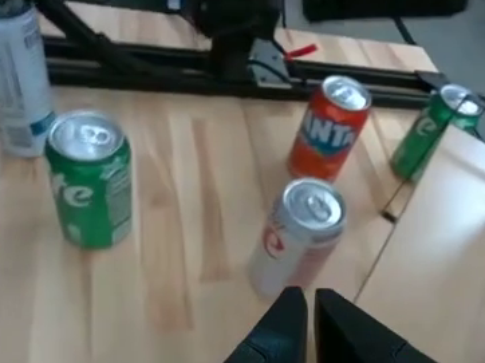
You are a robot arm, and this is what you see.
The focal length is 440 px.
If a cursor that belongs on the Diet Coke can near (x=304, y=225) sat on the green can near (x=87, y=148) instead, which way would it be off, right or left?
Left.
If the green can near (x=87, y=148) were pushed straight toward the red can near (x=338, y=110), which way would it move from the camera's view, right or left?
Right.
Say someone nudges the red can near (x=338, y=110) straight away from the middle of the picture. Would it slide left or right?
Right.
